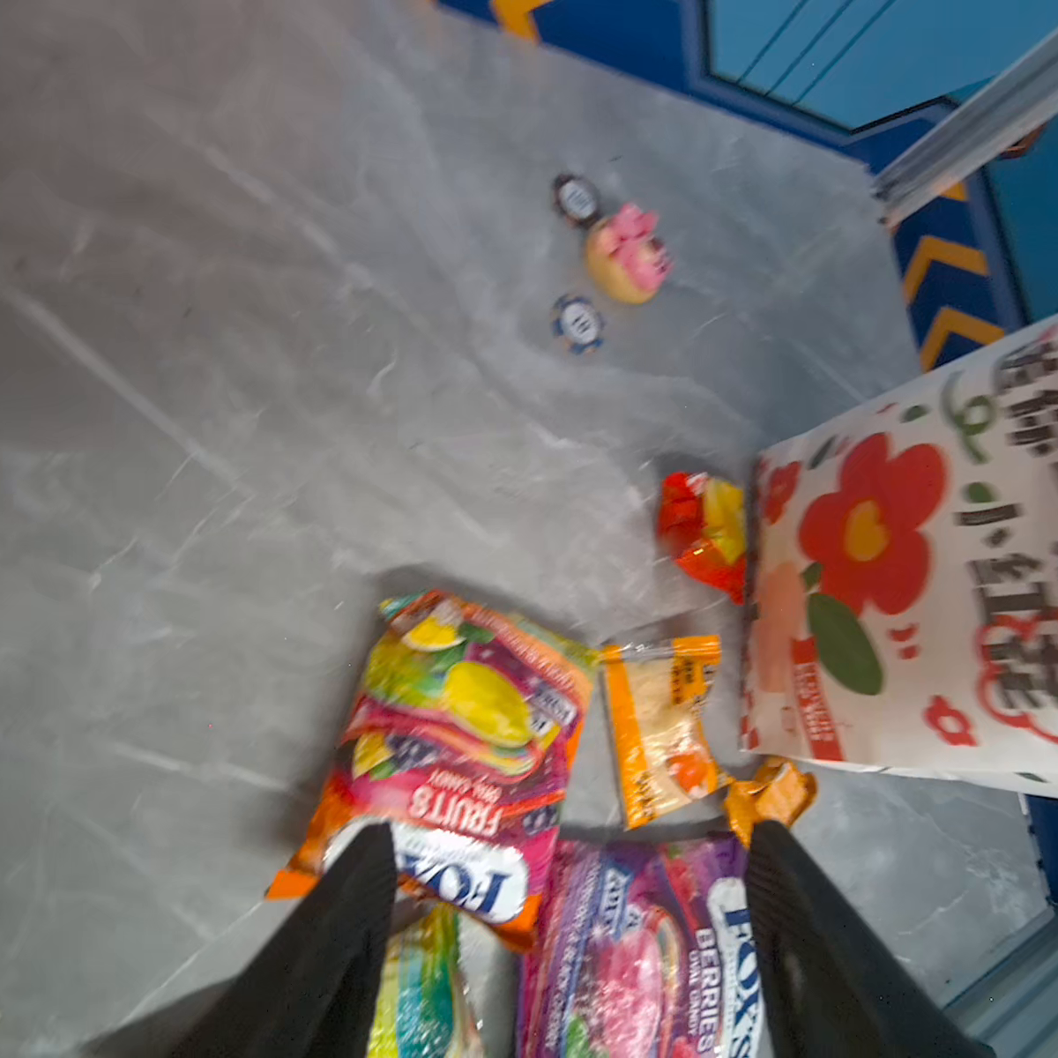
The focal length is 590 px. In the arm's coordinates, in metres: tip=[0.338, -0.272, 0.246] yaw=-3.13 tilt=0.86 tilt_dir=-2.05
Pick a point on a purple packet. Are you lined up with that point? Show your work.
Purple packet: pixel (638, 982)
Going straight down, the gripper lands at: (349, 756)
Gap right in the image ≈ 0.146 m
Gap up in the image ≈ -0.108 m
Image right, in the arm's axes = (cos(yaw), sin(yaw)) = (cos(-3.13), sin(-3.13)) = (-1.000, -0.012)
Image up, in the arm's axes = (-sin(yaw), cos(yaw)) = (0.012, -1.000)
Move = gap right × image right + gap up × image up = 0.146 × (-1.000, -0.012) + (-0.108) × (0.012, -1.000) = (-0.147, 0.106) m
Goal = tip + move = (0.338, -0.272) + (-0.147, 0.106) = (0.191, -0.166) m
Length of the move = √((-0.147)² + 0.106²) = 0.181 m
Lined up (within 0.02 m)? 0.181 ≥ 0.02, so no
